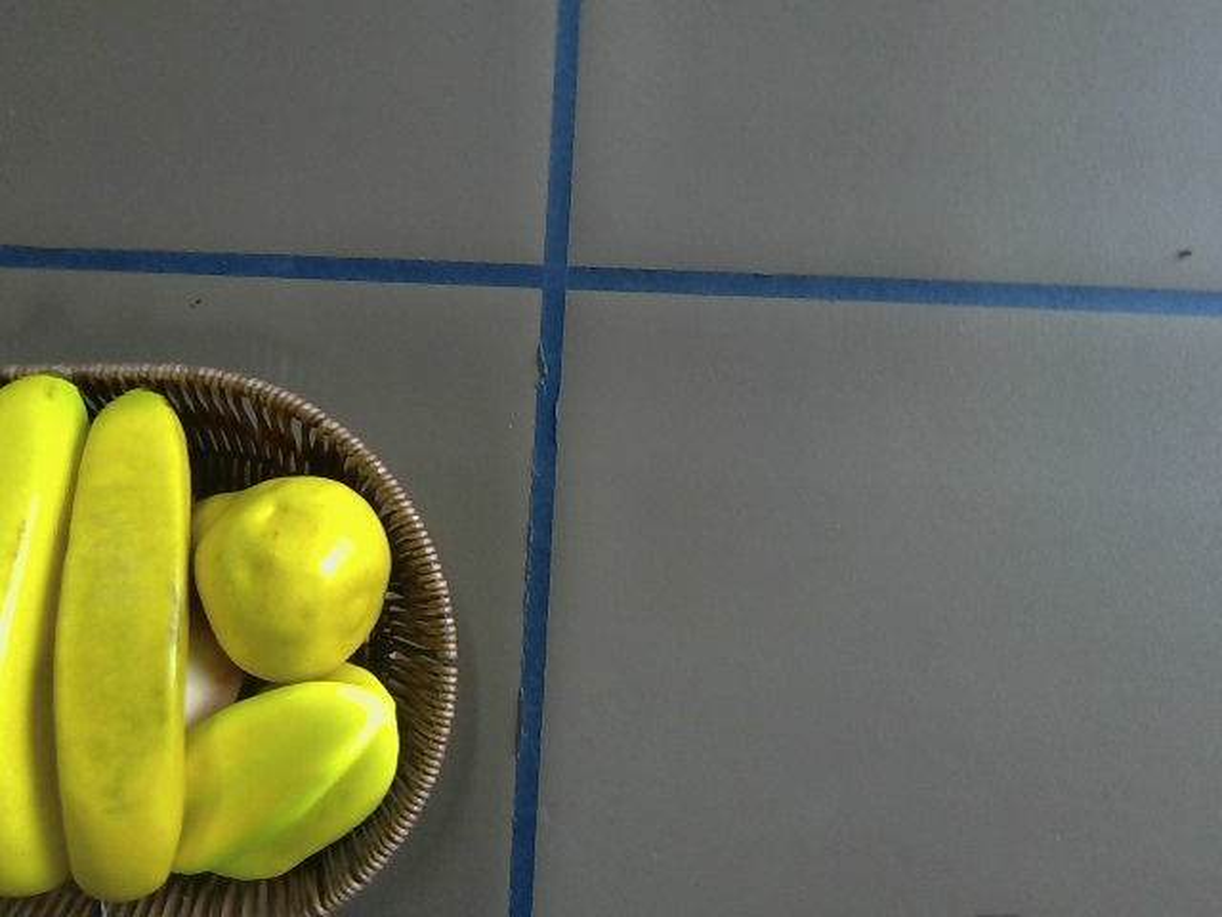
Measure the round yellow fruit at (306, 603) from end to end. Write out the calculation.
Actual size ≈ 7.1 cm
Edge pixels: (262, 484), (331, 668)
Apparent size = √((331 − 262)² + (668 − 484)²) = 197 px
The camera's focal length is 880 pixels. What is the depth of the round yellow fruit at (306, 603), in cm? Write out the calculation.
Distance = focal length × actual size / apparent size = 880 × 7.1 / 197 = 31.7 cm
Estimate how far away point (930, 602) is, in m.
0.365
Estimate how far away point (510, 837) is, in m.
0.377
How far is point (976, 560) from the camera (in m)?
0.364
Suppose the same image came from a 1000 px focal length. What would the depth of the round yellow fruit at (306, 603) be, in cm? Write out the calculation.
Distance = focal length × actual size / apparent size = 1000 × 7.1 / 197 = 36.0 cm
